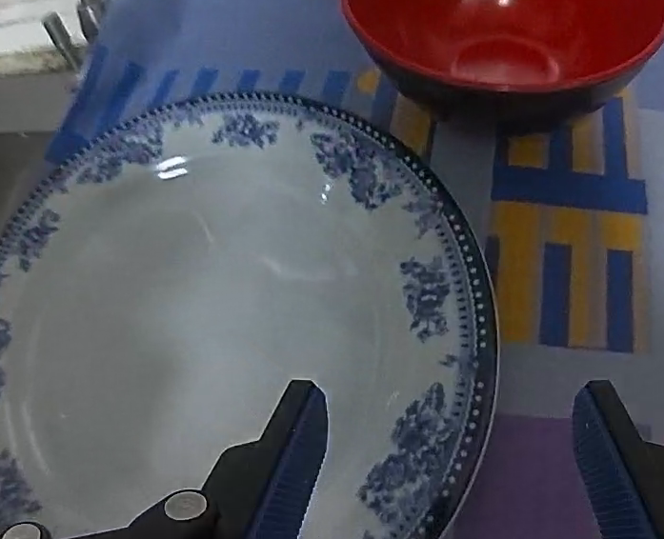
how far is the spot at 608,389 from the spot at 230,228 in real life That's roughly 156 mm.
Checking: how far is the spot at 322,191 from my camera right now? That's 215 mm.
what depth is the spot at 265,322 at That's 203 mm.
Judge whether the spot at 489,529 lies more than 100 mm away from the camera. yes
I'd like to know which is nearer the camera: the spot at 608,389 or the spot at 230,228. Looks like the spot at 608,389.
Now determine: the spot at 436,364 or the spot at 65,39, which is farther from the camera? It's the spot at 65,39.
